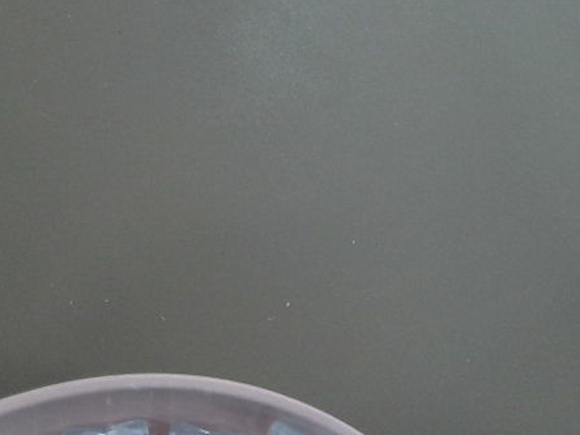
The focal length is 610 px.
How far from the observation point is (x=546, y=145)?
312mm

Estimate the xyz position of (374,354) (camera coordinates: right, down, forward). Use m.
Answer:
(0.036, 0.058, 0.257)

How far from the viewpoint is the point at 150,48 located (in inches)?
11.33

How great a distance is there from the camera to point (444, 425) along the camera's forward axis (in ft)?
0.826

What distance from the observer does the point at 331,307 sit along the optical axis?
260 millimetres

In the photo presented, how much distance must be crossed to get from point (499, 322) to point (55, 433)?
0.196 metres

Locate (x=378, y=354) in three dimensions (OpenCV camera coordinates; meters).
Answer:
(0.038, 0.058, 0.257)

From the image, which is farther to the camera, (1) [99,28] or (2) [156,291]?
(1) [99,28]

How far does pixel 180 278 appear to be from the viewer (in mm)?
252

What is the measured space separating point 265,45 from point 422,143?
90 millimetres

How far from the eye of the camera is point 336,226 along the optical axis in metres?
0.274

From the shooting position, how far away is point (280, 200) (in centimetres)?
27.3

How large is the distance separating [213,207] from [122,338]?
6.8 cm

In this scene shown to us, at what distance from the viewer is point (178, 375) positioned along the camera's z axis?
9.18 inches

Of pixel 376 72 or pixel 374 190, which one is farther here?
pixel 376 72

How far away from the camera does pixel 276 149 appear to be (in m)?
0.282

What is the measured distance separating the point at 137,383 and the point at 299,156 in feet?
0.493

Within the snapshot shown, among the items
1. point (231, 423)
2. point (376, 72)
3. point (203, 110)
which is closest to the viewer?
point (231, 423)

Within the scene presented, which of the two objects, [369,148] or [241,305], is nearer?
[241,305]

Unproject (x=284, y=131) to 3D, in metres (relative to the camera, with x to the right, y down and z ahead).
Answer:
(-0.003, -0.040, 0.286)

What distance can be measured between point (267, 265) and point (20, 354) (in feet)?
0.342

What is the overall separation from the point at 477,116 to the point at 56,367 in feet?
0.747

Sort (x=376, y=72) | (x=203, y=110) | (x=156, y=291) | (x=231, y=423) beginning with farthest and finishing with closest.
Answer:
(x=376, y=72), (x=203, y=110), (x=156, y=291), (x=231, y=423)
